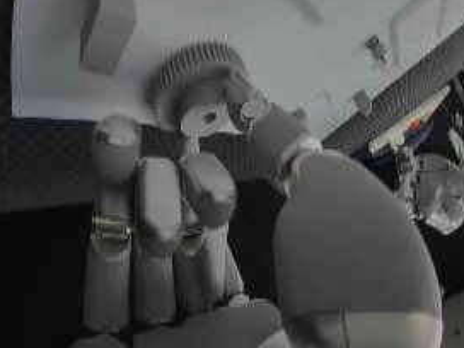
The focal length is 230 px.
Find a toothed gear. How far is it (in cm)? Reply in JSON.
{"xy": [188, 67], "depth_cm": 10.9}
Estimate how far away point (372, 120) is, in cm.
46.1
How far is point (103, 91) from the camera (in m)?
0.11
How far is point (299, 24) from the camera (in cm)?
13.2
